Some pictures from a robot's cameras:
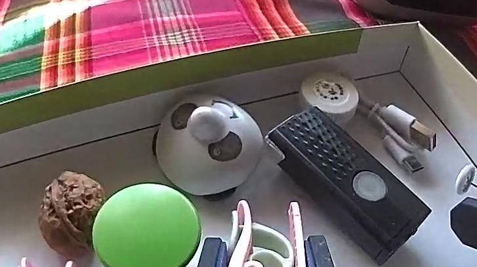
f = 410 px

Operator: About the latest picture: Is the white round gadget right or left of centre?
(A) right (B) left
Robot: A
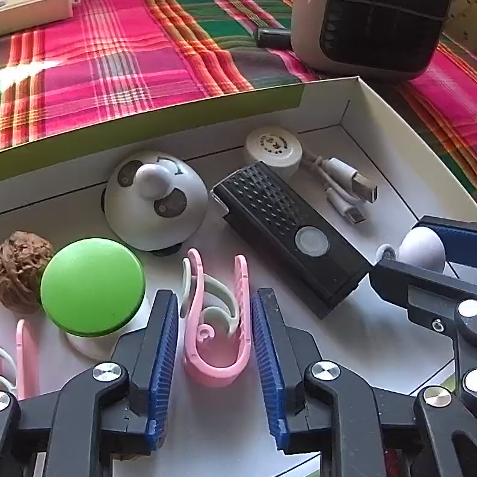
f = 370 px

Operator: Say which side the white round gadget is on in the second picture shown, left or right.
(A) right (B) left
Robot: B
